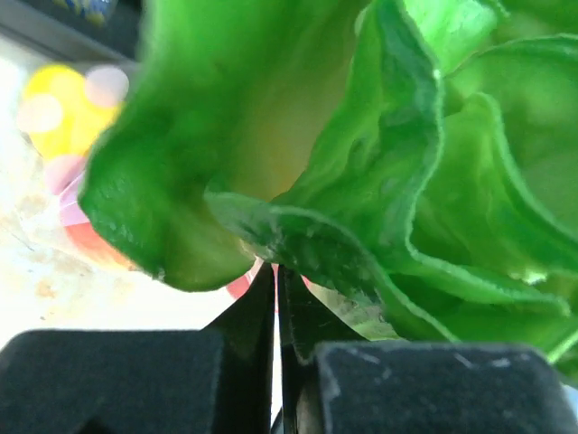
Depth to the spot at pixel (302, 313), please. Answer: ~9.3 centimetres
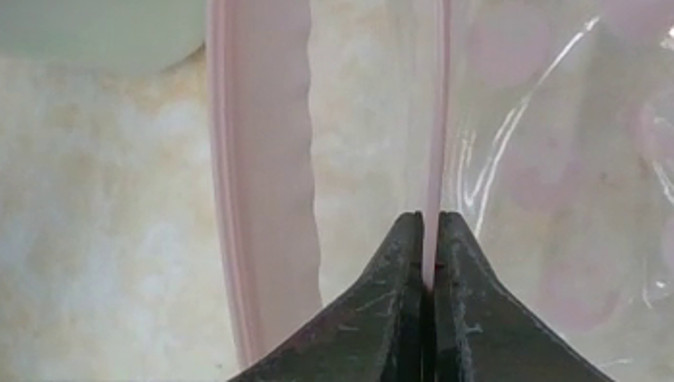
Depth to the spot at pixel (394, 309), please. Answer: ~10.0 centimetres
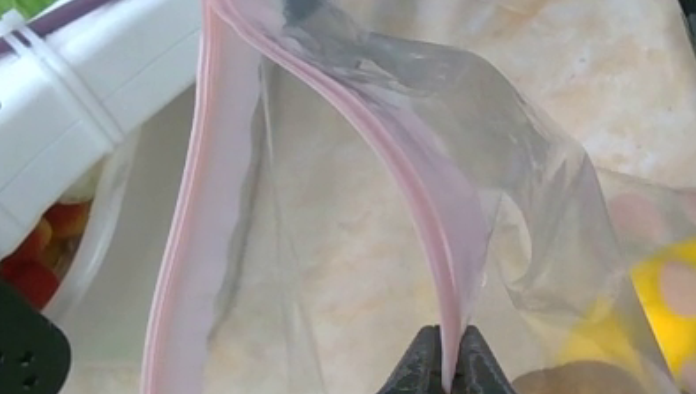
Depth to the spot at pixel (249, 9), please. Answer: ~16.9 centimetres
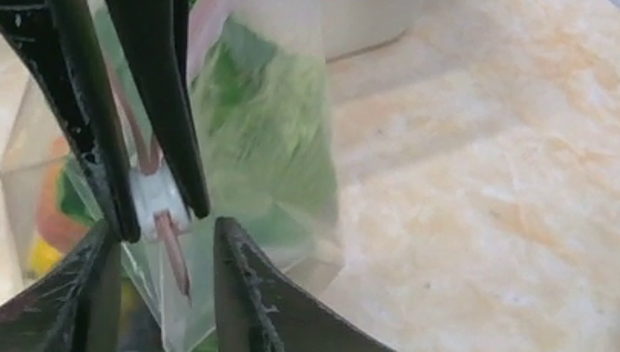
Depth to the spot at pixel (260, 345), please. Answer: ~8.7 centimetres
